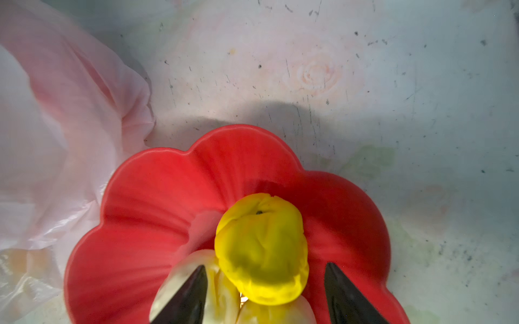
Which side is the plastic bag at <76, 117> on compared to the red flower-shaped dish at <172, 190> in the image, right or left? left
The red flower-shaped dish at <172, 190> won't move. To reach it, does the plastic bag at <76, 117> go up or down in the image? down
moving the gripper 140 millimetres forward: do the fingertips end up past the plastic bag at <76, 117>? yes
